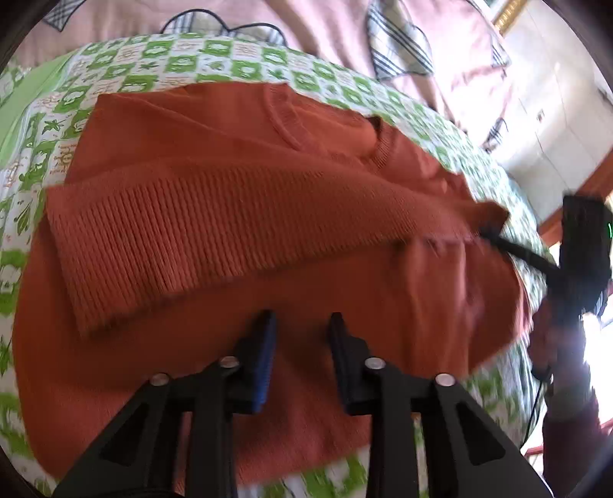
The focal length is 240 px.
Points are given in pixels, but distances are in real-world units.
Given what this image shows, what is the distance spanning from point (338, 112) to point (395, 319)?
0.753 feet

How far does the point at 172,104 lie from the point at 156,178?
3.66 inches

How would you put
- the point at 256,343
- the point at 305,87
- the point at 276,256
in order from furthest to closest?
the point at 305,87, the point at 276,256, the point at 256,343

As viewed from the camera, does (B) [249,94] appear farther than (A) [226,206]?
Yes

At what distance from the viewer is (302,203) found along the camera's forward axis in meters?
0.138

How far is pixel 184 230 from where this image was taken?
0.110m

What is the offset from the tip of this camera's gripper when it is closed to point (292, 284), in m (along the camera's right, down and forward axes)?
(-0.005, -0.018, 0.009)

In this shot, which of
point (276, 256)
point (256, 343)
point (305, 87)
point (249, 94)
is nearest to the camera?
point (256, 343)

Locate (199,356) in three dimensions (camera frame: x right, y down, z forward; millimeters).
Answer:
(-53, 51, 107)

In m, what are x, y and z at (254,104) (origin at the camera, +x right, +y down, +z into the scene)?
(-0.043, -0.137, 0.177)

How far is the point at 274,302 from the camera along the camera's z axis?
131 mm

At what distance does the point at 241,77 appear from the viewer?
0.678 ft

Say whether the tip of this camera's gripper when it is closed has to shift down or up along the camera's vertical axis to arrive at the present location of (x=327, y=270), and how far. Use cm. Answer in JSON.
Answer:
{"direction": "up", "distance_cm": 2.6}

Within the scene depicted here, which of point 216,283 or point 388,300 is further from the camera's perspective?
point 388,300

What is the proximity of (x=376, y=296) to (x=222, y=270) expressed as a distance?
0.103 m

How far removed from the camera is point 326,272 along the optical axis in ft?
0.495

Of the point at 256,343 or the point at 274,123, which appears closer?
the point at 256,343

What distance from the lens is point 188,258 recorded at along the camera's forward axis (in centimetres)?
11.2

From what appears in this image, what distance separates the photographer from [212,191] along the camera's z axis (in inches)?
4.60

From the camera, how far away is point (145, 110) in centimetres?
12.5

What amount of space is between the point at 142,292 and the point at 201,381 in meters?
0.062

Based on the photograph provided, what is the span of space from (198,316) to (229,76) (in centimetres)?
25.0

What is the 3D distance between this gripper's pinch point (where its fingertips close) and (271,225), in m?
0.055

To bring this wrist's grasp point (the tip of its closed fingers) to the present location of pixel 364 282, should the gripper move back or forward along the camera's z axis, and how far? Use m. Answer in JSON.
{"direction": "forward", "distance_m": 0.028}

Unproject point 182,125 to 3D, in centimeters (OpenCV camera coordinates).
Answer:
(-9.2, -10.2, 14.4)

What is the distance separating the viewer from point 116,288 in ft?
0.298

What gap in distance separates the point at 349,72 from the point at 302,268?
0.375 meters
